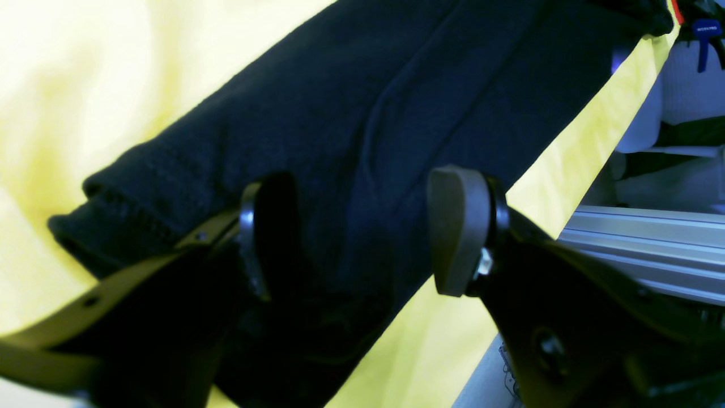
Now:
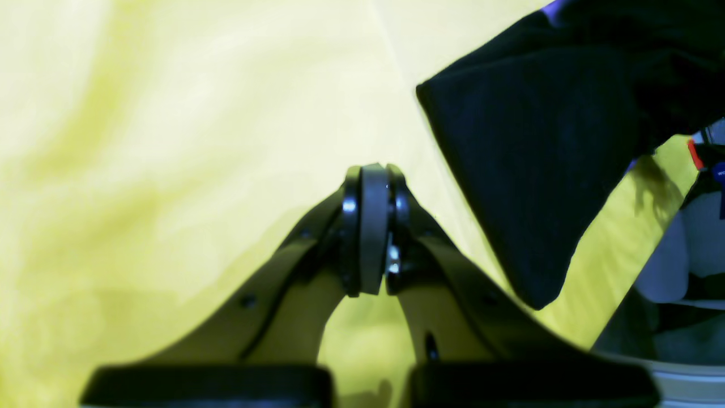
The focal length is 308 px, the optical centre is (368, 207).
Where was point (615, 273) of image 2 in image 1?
[603, 139]
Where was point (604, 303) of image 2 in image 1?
[592, 165]
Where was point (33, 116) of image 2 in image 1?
[122, 88]
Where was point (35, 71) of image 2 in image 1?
[103, 39]
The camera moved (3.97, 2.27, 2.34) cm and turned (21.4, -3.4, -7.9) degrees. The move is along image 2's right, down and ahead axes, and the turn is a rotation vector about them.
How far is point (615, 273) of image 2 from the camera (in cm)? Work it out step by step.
Match in image 1: (603, 139)
Lens distortion: small
Without the rotation = (603, 139) rotated by (-21.4, 3.4, 7.9) degrees = (635, 291)
Disparity in x = 635 - 615 = 20 px
Pixels from centre = 635 - 368 = 267 px
Depth = (focal length × move right - pixels from centre × move ahead) / disparity = (308 × 3.97 - 267 × 2.34) / 20 = (1222.76 - 624.78) / 20 = 597.98 / 20 = 29.9 cm
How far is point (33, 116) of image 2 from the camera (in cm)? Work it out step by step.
Match in image 1: (122, 88)
Lens distortion: too large to triangulate
Depth by eye ≈ 11.0 cm
